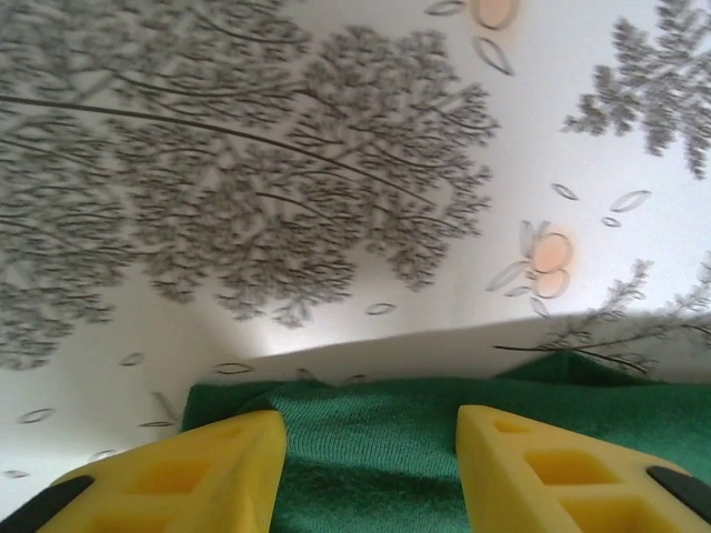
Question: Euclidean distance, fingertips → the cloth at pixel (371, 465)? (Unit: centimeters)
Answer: 0.9

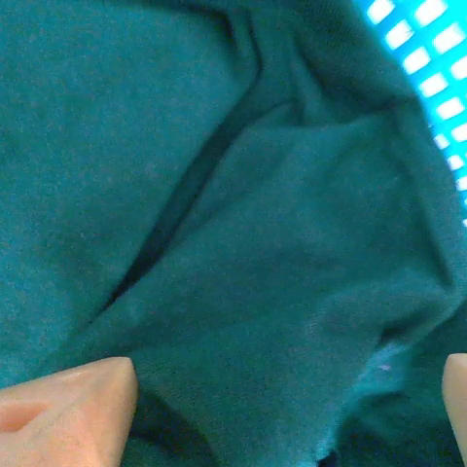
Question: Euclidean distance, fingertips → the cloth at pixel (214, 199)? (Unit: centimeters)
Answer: 5.2

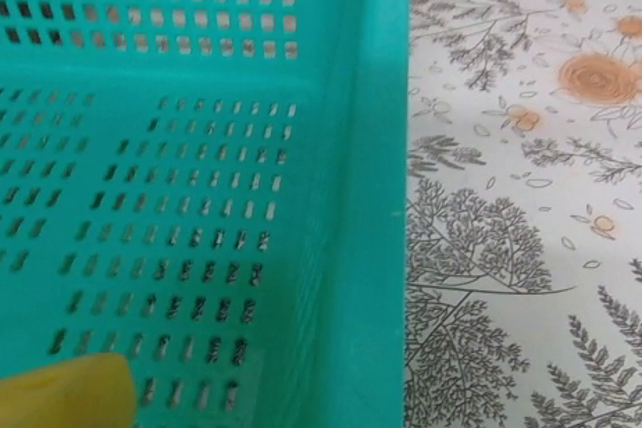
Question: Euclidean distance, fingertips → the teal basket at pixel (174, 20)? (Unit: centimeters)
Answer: 22.9

